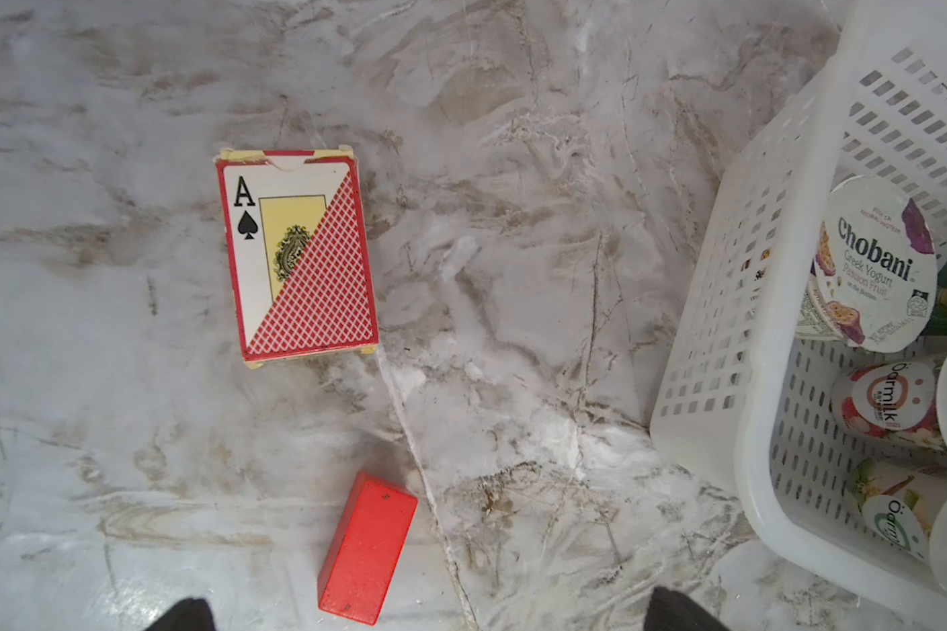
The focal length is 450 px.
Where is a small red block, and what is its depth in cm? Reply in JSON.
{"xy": [374, 525], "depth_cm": 20.7}
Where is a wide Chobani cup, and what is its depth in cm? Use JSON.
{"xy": [871, 285], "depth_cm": 24.4}
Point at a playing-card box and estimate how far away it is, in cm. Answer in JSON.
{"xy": [293, 201], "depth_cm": 21.6}
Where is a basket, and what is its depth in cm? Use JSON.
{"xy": [916, 111], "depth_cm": 23.2}
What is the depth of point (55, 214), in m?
0.21
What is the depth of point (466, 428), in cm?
25.1
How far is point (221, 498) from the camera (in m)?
0.22
